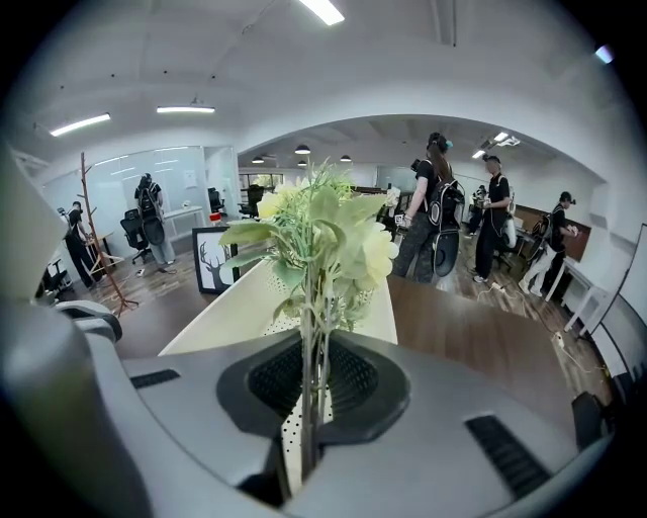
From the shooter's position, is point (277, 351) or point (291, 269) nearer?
point (277, 351)

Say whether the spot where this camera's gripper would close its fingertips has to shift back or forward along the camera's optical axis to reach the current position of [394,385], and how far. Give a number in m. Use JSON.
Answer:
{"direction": "back", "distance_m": 0.061}

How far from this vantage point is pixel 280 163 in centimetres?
429.9

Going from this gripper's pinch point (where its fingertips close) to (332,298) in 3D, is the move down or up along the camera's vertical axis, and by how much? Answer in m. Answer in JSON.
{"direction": "up", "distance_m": 0.023}

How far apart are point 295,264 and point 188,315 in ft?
1.45

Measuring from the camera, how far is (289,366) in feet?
0.25

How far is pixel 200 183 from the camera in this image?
3449mm

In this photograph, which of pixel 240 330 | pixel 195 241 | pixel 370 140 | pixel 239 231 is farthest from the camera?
pixel 370 140

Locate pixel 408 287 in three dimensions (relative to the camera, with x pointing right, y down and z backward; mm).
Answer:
(286, 103, -453)

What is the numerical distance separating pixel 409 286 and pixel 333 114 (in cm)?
296.0

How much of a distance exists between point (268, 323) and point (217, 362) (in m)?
0.31

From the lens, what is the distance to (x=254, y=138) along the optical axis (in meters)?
3.22

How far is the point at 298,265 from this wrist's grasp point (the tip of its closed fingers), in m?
0.05

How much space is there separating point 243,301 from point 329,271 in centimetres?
22.2

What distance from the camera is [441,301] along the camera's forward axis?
1.258ft

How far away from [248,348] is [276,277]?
30.8 cm

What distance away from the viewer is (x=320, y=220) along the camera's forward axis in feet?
0.35

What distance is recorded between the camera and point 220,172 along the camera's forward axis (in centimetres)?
399.3

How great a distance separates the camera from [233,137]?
3.50m

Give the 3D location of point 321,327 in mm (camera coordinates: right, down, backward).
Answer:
(1, 47, -96)

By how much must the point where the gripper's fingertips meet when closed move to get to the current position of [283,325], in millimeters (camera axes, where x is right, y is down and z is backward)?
(-80, 107, -223)

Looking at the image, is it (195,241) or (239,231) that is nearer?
(239,231)

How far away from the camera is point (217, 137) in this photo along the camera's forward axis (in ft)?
10.48

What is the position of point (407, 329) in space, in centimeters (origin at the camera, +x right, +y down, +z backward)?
(20.6, 17.4, -31.4)

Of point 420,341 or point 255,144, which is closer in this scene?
point 420,341

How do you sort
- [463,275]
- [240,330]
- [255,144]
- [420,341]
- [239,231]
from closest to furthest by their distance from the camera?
[239,231], [240,330], [420,341], [463,275], [255,144]

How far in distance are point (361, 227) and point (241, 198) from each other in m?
5.12
